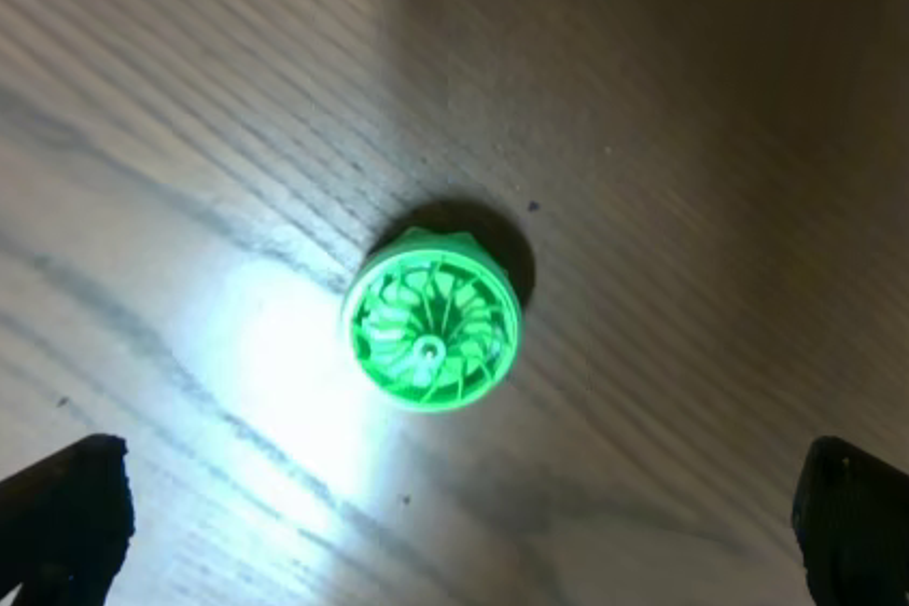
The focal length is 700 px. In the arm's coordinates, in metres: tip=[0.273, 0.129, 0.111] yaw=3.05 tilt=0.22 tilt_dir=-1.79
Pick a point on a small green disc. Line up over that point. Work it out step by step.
Small green disc: at (431, 305)
Where the gripper would land: (439, 263)
Error right in the picture ≈ -0.002 m
Error up in the picture ≈ -0.013 m
Picture right, in the arm's axes = (cos(yaw), sin(yaw)) = (cos(3.05), sin(3.05)) = (-0.996, 0.091)
Picture up, in the arm's axes = (-sin(yaw), cos(yaw)) = (-0.091, -0.996)
Move = error right * picture right + error up * picture up = -0.002 * (-0.996, 0.091) + (-0.013) * (-0.091, -0.996) = (0.003, 0.013) m
Target = tip + move = (0.273, 0.129) + (0.003, 0.013) = (0.276, 0.142) m
Length of the move = sqrt(0.003^2 + 0.013^2) = 0.013 m
Lined up to begin with (within 0.02 m)? 0.013 < 0.02, so yes
